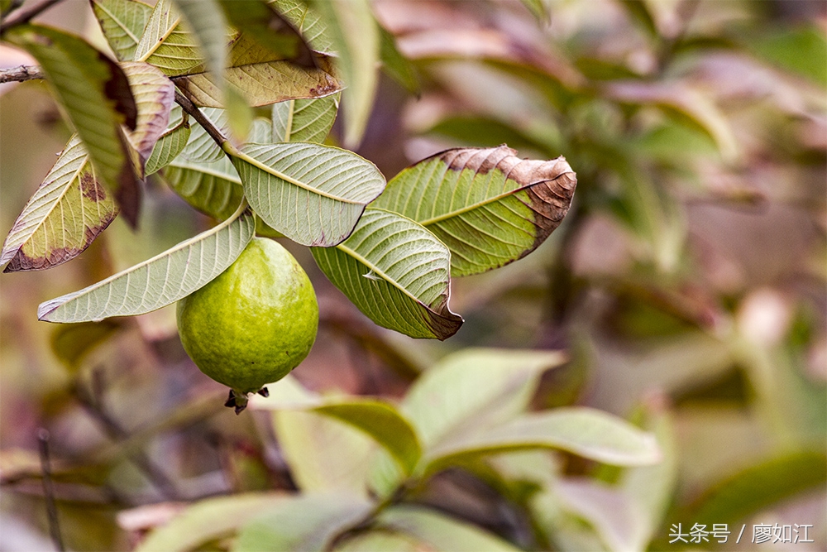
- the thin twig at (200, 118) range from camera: 442mm
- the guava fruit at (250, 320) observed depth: 469mm
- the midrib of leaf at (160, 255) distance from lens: 463mm
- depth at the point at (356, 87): 397mm
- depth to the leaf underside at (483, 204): 490mm
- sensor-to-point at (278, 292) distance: 472mm
